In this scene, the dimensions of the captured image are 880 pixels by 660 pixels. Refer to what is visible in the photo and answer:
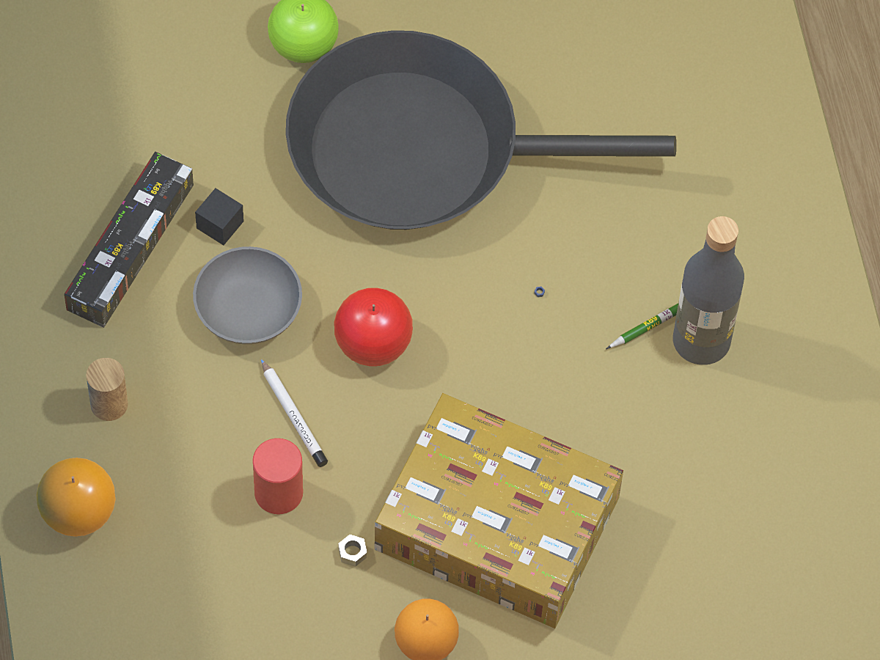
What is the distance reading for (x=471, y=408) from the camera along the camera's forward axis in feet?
11.624

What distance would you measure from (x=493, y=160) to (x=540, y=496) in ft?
1.357

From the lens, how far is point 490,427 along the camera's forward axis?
3.533 meters

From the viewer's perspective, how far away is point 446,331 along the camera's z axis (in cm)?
365.8

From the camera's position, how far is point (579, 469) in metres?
3.515

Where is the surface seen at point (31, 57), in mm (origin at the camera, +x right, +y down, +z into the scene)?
(-435, -290, 3797)

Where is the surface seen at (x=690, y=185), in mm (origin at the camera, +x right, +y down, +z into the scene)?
(263, -152, 3743)

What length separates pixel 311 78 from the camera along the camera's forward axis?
3747mm

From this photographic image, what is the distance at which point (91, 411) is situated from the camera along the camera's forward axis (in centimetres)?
360.7

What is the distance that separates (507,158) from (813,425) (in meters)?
0.422

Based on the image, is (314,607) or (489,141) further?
(489,141)

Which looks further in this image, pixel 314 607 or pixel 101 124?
pixel 101 124

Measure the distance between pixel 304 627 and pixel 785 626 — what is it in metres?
0.473

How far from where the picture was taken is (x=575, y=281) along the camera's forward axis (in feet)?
12.099

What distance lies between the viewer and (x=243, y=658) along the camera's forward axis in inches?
137.29

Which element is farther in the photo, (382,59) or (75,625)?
(382,59)

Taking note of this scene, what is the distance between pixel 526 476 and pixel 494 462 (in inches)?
1.37
